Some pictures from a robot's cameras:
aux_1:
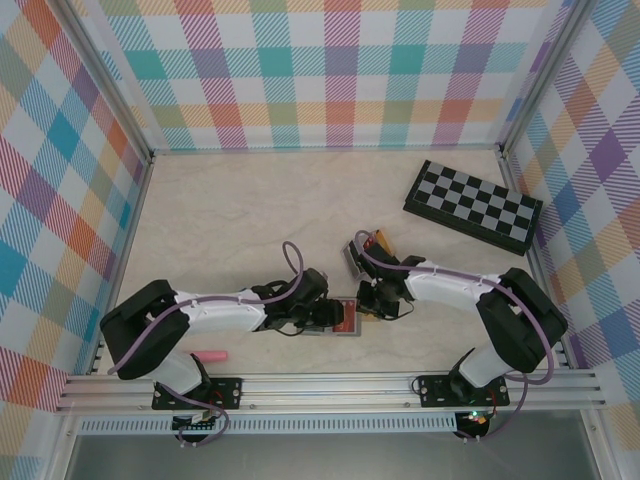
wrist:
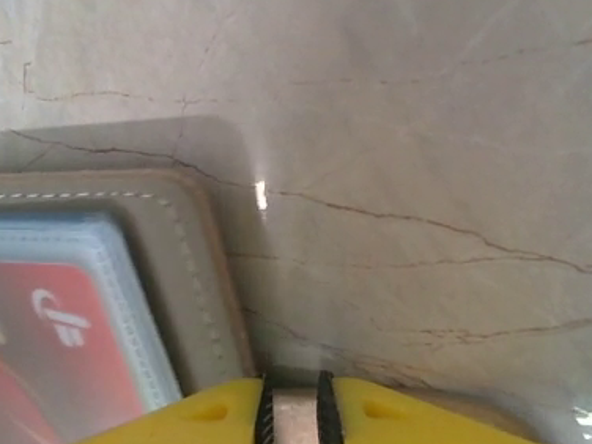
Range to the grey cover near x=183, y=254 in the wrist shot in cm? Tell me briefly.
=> It's about 8.7 cm away.
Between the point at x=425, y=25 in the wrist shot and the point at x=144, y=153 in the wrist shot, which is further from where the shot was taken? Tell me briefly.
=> The farther one is the point at x=144, y=153 in the wrist shot.
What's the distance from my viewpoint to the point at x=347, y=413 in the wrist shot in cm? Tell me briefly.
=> 7.9 cm or so.
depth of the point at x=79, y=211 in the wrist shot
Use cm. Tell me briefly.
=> Looks like 9.0 cm.
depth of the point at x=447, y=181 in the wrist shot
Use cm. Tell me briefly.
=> Roughly 7.7 cm.
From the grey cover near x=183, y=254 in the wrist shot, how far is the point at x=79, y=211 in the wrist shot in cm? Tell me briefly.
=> Around 1.7 cm.
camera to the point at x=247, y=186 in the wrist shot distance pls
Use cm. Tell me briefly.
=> Approximately 8.6 cm.
